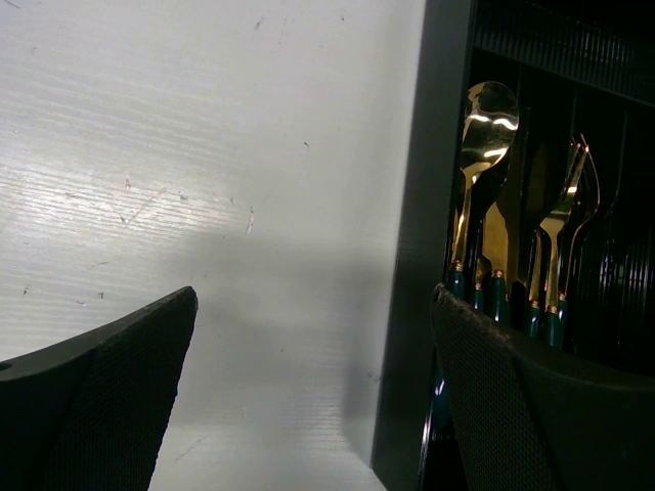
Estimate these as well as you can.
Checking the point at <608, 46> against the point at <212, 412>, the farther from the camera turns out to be the point at <608, 46>.
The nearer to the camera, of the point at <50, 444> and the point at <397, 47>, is the point at <50, 444>.
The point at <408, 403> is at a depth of 20.6cm.
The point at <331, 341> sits 23.1cm from the camera.
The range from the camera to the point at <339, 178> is 23.2cm.
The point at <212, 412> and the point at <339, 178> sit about 14.6cm from each other.
